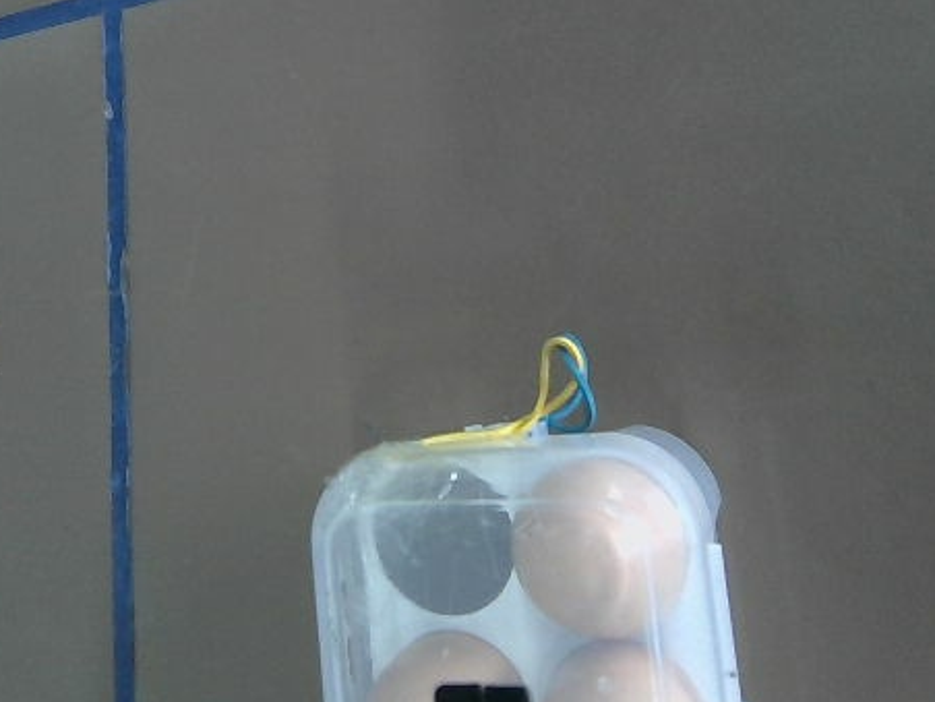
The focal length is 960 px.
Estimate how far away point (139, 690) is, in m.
0.352
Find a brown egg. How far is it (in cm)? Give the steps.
Location: (598, 537)
Opposite edges: (541, 608), (661, 488)
Size in the image = √((661 − 541)² + (608 − 488)²) = 170 px
Physical size ≈ 4.2 cm
Distance from the camera = focal length × physical size ÷ size in the image = 960 × 4.2 ÷ 170 = 23.7 cm
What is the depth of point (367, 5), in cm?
32.8
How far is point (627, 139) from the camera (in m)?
0.285
